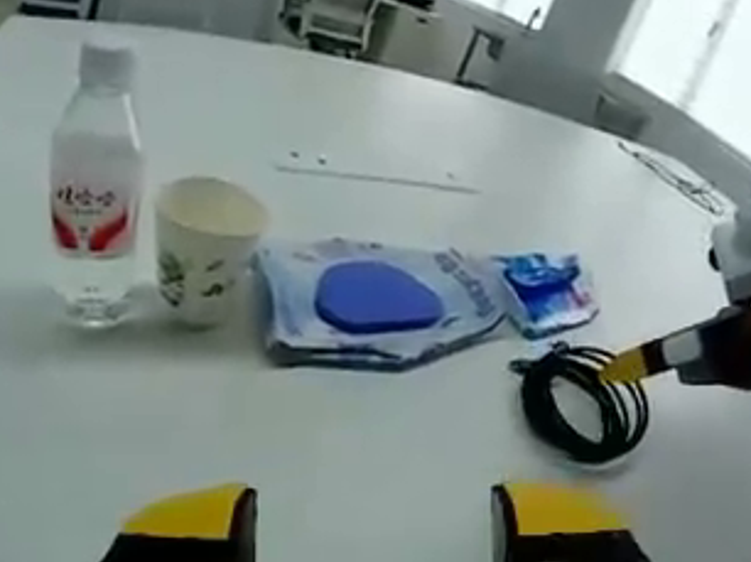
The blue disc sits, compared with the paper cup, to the right in the photo.
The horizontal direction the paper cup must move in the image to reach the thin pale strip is right.
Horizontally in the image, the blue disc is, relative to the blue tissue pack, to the left.
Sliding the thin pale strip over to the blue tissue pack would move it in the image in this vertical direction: down.
